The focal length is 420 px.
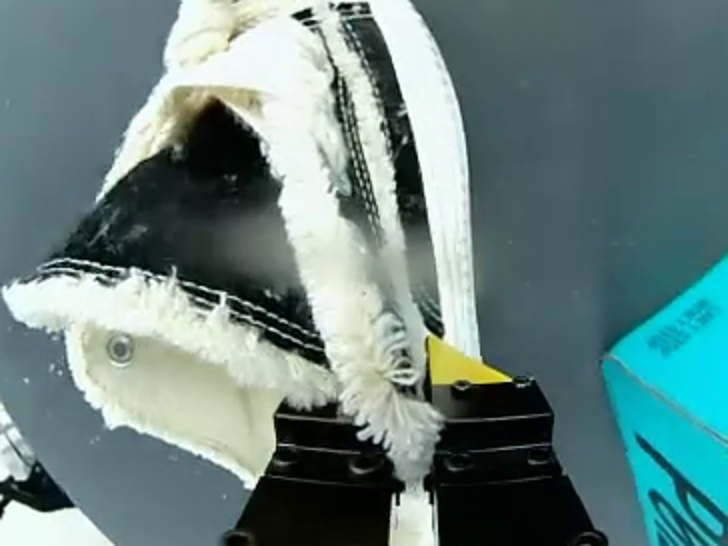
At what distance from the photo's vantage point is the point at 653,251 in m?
0.20

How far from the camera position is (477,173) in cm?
19.3

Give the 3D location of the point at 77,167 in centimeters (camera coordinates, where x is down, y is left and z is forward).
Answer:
(-4.8, 16.0, 18.9)

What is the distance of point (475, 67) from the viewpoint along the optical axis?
18.0 centimetres

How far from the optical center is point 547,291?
0.678 feet

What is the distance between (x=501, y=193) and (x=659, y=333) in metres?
0.13

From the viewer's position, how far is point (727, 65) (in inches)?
6.80

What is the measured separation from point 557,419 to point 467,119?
0.597 ft

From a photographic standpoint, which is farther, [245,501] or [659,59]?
[245,501]

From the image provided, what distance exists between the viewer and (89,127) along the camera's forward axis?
18.4 centimetres

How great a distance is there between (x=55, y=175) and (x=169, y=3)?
115 mm

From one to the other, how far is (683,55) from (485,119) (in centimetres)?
14.2

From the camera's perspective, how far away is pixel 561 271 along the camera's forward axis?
0.20 m

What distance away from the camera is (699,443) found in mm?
132

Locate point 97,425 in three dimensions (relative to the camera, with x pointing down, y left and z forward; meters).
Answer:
(0.109, 0.178, 0.228)

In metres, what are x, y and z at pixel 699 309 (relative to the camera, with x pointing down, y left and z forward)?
(0.031, -0.187, 0.186)

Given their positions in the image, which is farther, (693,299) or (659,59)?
(693,299)

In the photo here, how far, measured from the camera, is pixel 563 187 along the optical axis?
7.63 inches

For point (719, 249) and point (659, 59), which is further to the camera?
point (719, 249)

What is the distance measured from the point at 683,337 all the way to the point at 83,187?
1.094 feet

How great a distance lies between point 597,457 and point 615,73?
0.800 feet
